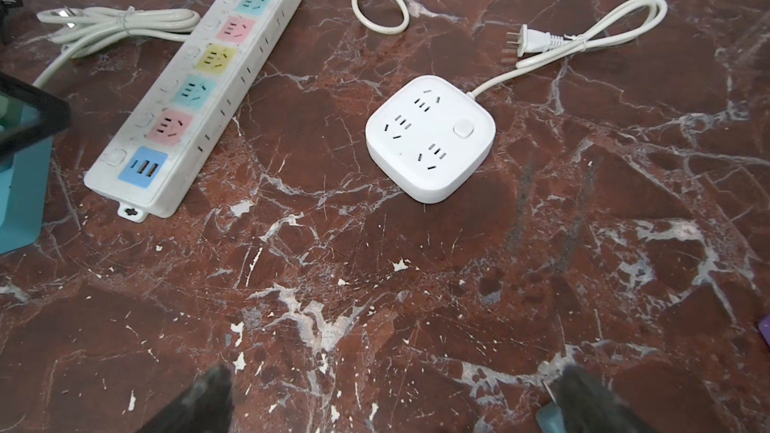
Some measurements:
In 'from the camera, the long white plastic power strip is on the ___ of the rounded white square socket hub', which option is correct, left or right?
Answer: Left.
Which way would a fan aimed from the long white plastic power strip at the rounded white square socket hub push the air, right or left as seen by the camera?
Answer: Right.
